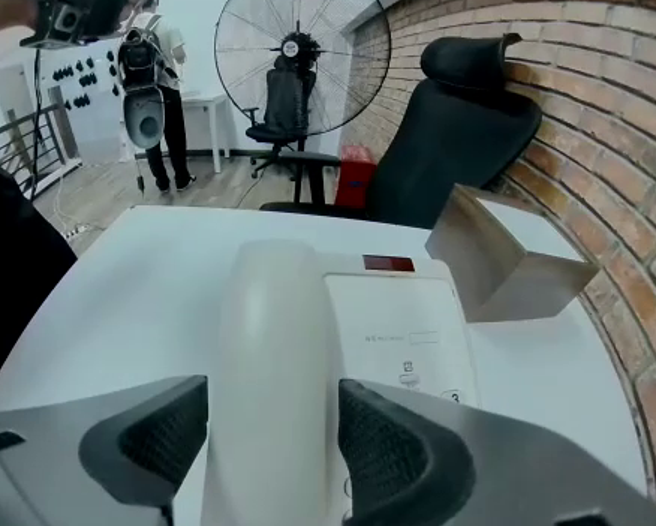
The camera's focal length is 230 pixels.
(1) Between pixel (92, 150) and pixel (357, 152), which is nearer the lens?
Solution: pixel (357, 152)
(2) Compared with pixel (466, 213), is pixel (146, 334) closer to the camera?
Solution: yes
(3) Please tell me the depth of pixel (355, 288) as seen from the camera. (in meters) Leave out the unit.
Solution: 0.16
(4) Estimate, in the real 3D scene, the distance from pixel (192, 101) to pixel (357, 152). (in meters) Leave out the unit.
Solution: 1.65
